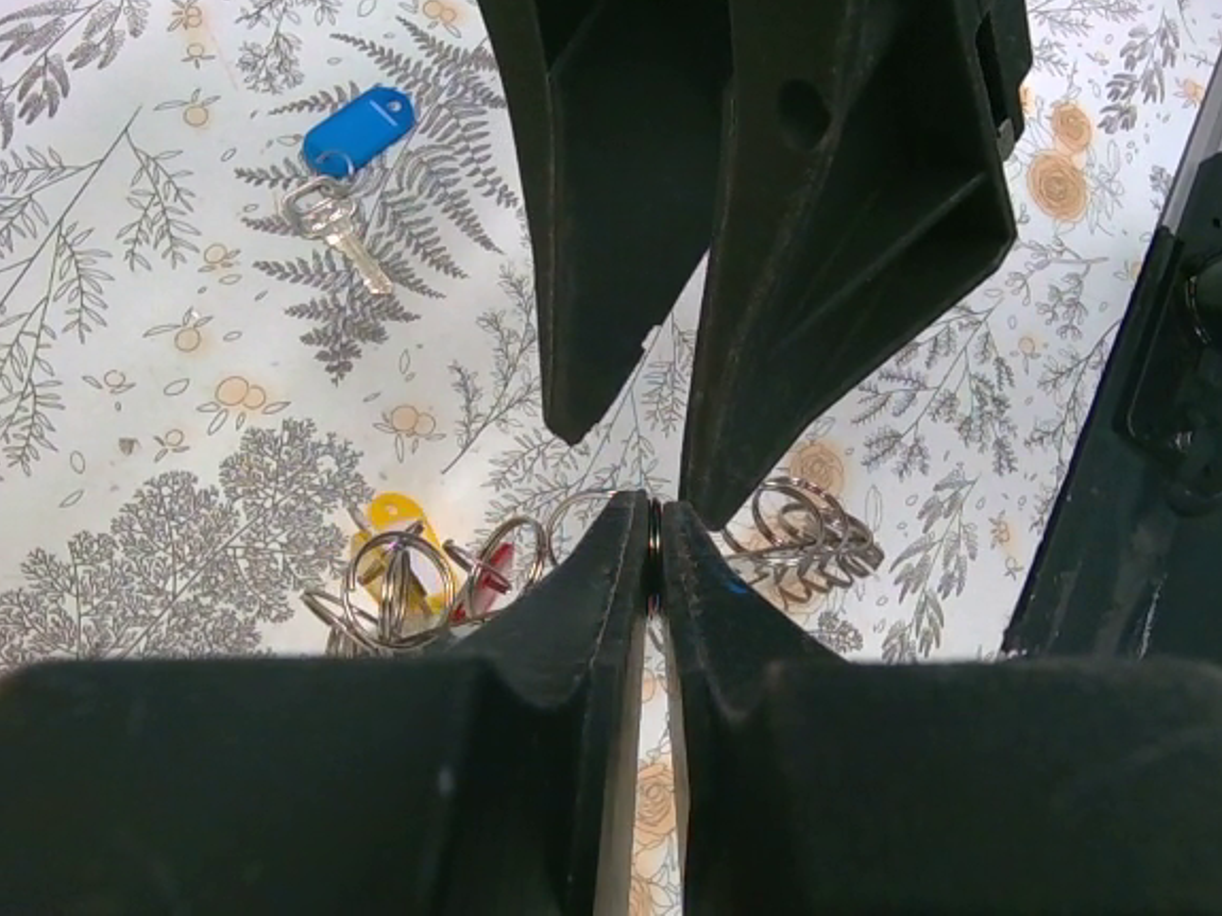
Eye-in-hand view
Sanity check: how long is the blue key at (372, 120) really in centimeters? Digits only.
4.9
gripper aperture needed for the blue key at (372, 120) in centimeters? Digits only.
2.3
